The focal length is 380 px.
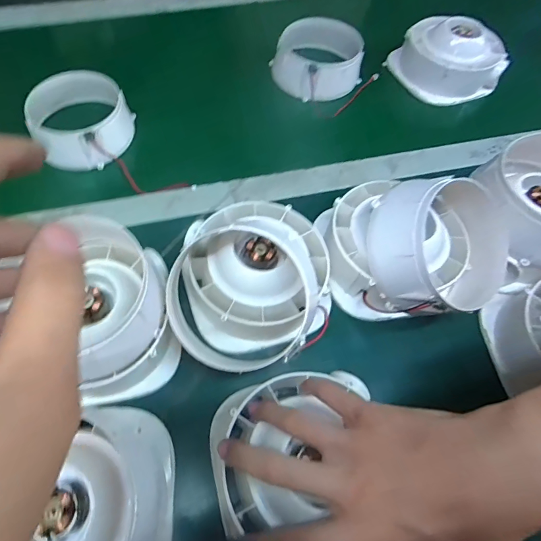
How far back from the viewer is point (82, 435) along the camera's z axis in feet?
0.812

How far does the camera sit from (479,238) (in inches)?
15.34

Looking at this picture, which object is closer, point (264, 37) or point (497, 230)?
point (497, 230)

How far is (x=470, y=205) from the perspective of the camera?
395 millimetres

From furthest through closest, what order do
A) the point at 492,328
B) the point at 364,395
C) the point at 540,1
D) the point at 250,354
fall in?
the point at 540,1 > the point at 492,328 > the point at 250,354 > the point at 364,395

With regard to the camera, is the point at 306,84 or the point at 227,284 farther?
the point at 306,84

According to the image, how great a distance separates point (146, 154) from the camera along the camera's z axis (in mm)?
790

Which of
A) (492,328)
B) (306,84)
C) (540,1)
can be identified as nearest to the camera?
(492,328)

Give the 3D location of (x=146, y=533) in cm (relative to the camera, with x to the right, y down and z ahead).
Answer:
(-9.0, 18.7, 27.2)

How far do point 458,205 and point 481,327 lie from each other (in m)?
0.121

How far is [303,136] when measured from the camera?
80.2cm

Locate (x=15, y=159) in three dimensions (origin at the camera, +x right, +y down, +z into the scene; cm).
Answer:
(-8.7, -3.8, 11.9)

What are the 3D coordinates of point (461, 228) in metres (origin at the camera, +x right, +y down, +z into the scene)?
(0.184, -0.042, 0.402)

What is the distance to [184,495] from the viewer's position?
300mm

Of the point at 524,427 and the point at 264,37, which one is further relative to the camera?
the point at 264,37

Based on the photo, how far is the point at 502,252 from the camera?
1.239 feet

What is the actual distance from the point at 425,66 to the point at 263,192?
12.80 inches

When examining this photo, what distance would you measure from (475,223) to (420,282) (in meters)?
0.115

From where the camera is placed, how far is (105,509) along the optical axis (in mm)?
240

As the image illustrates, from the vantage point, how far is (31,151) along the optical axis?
4.99 inches

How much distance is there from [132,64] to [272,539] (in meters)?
0.786

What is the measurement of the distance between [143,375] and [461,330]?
308 mm

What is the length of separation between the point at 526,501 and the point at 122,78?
2.730 feet
